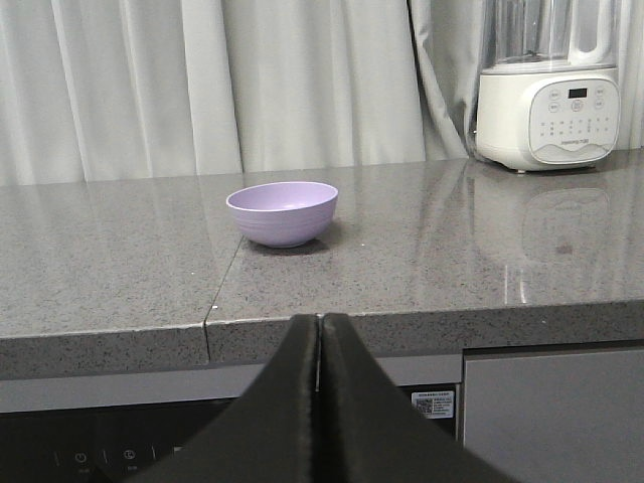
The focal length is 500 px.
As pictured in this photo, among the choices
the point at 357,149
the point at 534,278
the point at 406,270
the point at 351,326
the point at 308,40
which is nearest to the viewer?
the point at 351,326

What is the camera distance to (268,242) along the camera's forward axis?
57.1 cm

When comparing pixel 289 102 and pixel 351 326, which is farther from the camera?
pixel 289 102

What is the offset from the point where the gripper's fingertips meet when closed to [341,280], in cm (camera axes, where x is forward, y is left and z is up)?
(37.9, -2.1, -2.5)

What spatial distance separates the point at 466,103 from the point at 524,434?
0.714m

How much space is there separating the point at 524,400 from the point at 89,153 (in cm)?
92.4

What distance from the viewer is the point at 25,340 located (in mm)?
435

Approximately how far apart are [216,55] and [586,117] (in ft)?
2.180

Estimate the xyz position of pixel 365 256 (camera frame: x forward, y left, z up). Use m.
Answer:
(0.556, -0.050, -0.034)

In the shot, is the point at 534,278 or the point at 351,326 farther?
the point at 534,278

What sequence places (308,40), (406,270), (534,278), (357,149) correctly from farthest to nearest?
(357,149) → (308,40) → (406,270) → (534,278)

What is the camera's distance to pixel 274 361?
92 mm

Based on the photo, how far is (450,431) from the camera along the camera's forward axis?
0.492 metres

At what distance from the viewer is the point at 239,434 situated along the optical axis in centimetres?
6.9

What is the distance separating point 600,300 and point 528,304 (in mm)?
60

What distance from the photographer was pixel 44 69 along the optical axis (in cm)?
99.2

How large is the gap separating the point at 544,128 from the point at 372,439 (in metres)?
0.838

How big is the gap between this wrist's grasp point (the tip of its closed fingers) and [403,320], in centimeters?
32.4

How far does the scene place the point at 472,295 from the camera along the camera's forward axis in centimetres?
45.1

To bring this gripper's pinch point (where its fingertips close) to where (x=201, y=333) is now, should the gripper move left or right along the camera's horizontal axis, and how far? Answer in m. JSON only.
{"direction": "left", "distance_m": 0.103}

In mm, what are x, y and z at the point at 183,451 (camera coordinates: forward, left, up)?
(65, 18, -29)

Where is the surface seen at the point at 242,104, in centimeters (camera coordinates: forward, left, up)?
(102.1, 16.0, 24.7)

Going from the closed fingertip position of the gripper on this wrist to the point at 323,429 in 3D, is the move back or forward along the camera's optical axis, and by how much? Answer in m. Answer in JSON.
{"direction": "back", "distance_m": 0.020}

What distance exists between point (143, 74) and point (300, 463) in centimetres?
104.0

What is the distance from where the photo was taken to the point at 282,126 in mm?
1033

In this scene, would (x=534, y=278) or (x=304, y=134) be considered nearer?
(x=534, y=278)

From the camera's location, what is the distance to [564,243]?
55.5cm
